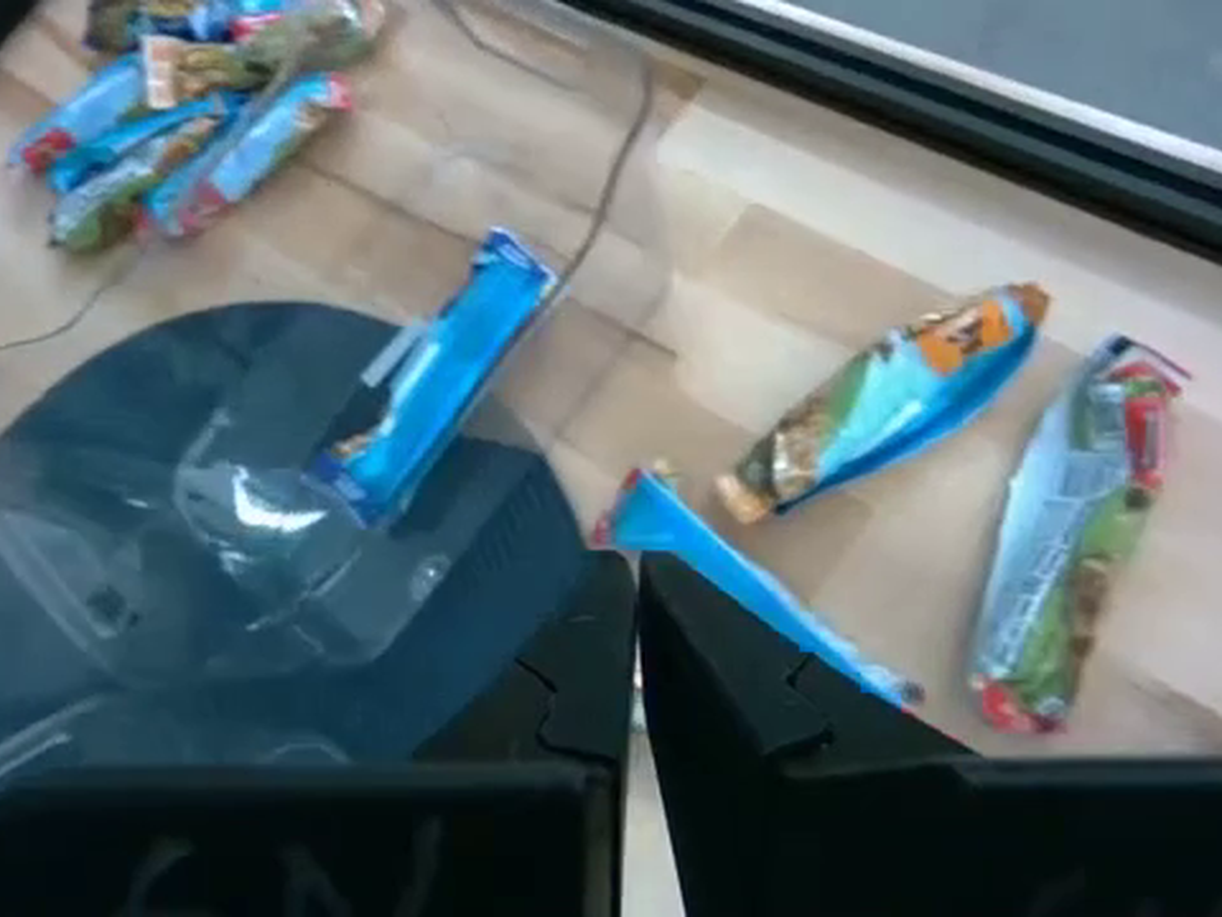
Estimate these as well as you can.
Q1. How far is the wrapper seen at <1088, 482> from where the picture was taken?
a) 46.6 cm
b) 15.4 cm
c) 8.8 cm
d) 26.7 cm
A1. d)

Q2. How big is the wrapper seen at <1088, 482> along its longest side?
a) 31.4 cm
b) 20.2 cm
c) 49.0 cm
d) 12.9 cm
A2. d)

